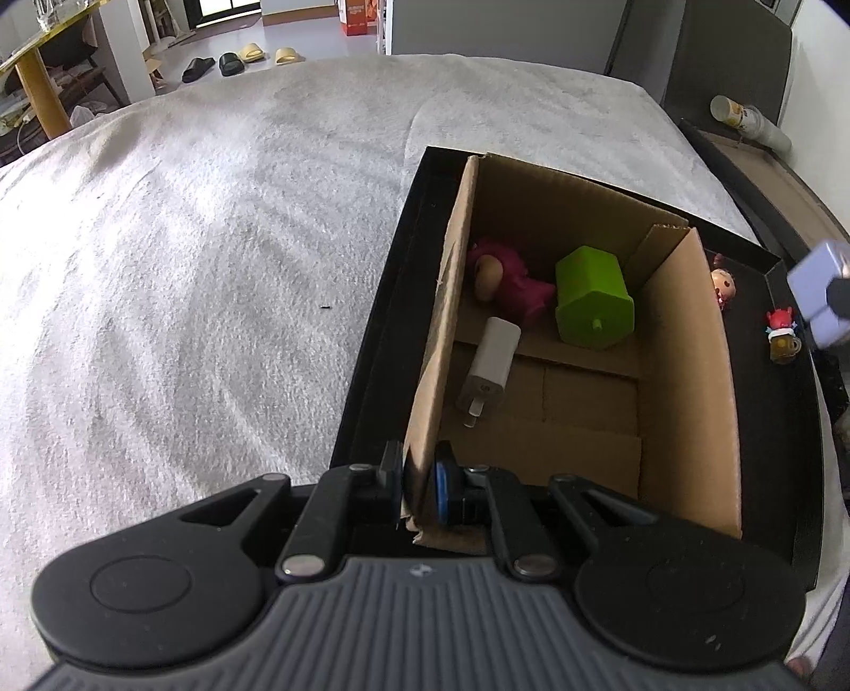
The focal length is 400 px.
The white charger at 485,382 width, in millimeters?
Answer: 18
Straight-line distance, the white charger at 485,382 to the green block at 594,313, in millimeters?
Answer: 81
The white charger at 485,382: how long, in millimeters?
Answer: 58
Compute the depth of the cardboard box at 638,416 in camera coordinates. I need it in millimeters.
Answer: 215
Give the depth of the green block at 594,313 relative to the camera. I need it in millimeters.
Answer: 209
